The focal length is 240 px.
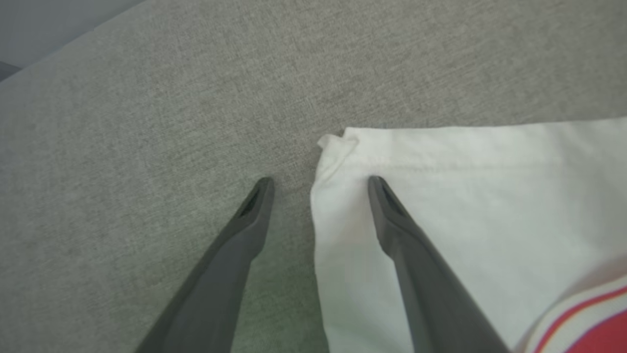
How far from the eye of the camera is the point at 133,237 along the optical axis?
0.322 ft

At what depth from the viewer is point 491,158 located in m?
0.089

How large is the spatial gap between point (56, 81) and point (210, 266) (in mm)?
131

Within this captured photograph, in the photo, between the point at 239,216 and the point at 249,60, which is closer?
the point at 239,216

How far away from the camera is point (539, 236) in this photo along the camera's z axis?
88mm

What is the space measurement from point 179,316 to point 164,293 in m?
0.057

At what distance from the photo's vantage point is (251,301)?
0.305ft

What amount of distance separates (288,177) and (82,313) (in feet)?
0.355

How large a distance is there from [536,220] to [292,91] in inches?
4.26

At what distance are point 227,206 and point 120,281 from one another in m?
0.057

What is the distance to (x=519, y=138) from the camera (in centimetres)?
9.1

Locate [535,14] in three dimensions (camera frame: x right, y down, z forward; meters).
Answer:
(0.097, -0.067, 0.098)

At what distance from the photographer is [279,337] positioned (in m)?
0.091

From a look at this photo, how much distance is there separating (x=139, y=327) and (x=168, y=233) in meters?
0.041

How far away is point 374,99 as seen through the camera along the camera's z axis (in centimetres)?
9.8

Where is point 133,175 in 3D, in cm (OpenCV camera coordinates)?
(-7.7, 0.3, 10.1)

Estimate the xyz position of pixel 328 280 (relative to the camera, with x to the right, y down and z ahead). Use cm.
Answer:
(0.6, 4.3, 9.0)

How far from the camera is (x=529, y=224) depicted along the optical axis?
0.288 ft

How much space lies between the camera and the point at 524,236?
0.087 meters
